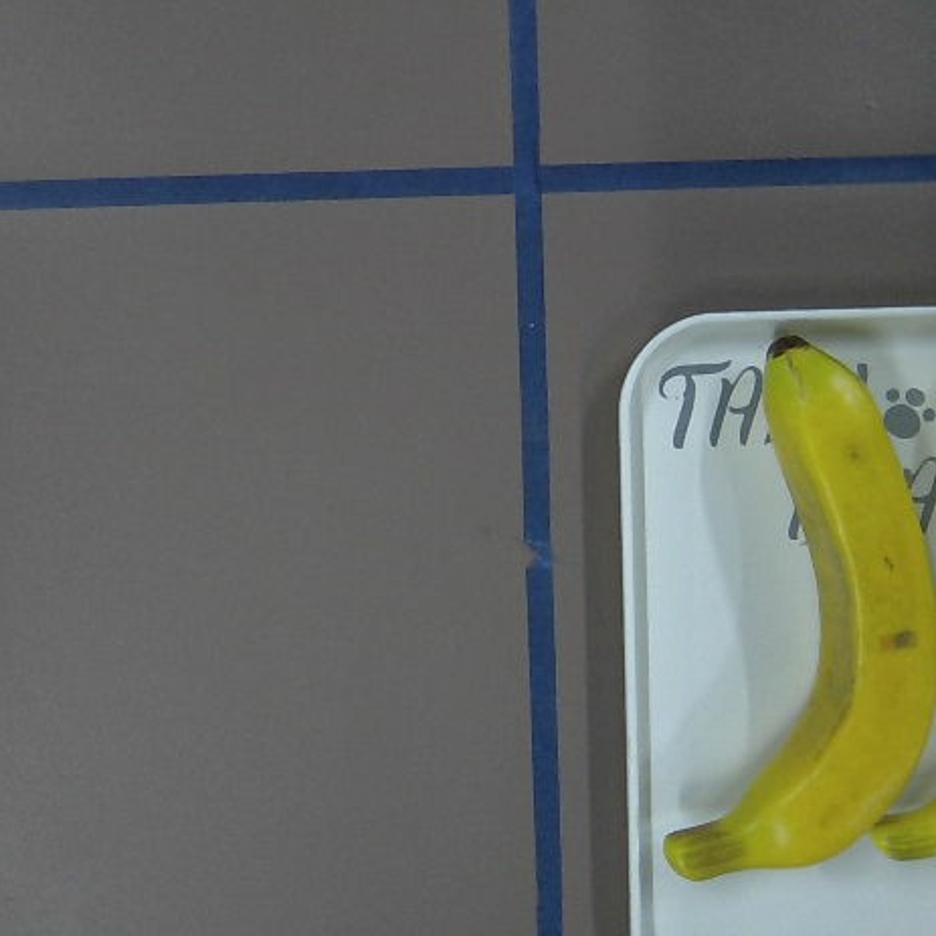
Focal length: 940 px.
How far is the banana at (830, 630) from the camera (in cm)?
32.5
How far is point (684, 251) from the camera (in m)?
0.34
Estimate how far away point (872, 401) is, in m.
0.32
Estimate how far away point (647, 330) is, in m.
0.34
